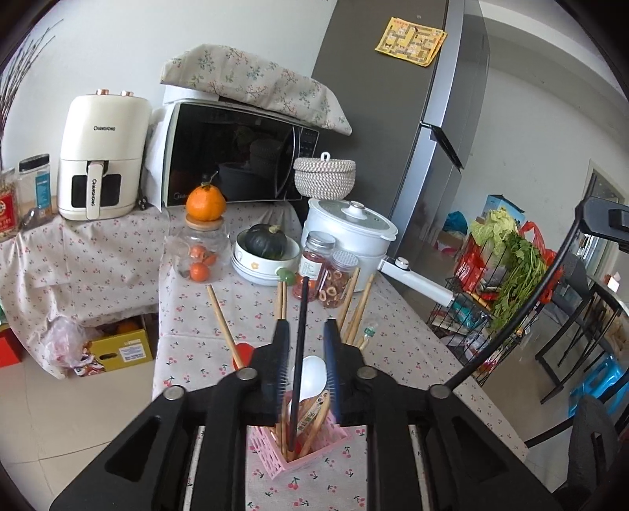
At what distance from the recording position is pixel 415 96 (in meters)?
0.612

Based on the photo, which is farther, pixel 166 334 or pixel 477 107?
pixel 477 107

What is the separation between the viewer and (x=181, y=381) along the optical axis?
0.283 m

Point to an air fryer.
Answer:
[102,157]

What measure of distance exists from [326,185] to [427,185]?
0.413 meters

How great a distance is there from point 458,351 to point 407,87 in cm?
89.1

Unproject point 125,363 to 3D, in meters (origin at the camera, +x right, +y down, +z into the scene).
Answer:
(-0.522, 0.280, 0.505)

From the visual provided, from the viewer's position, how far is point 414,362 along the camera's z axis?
44.2 centimetres

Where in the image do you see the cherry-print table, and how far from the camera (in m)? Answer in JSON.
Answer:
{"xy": [256, 307], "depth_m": 0.474}

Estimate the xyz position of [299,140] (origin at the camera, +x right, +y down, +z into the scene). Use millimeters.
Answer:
(-22, -365, 635)

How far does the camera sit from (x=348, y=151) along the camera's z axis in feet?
2.732

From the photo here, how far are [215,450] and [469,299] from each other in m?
0.708

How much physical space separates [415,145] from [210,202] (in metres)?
0.656

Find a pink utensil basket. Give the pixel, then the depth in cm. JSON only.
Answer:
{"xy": [303, 452], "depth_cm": 16.8}

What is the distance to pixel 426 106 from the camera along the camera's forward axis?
60.1cm

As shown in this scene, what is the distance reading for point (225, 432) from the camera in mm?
51

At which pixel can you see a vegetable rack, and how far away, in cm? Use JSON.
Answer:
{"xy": [503, 271], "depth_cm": 47.1}

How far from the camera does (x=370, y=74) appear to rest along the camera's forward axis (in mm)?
680

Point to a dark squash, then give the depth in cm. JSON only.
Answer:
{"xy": [267, 252], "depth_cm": 52.3}

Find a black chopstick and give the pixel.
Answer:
[301, 326]

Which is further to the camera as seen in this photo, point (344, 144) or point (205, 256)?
point (344, 144)

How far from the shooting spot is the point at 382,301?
2.029 ft

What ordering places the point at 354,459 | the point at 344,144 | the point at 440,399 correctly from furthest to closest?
the point at 344,144, the point at 354,459, the point at 440,399
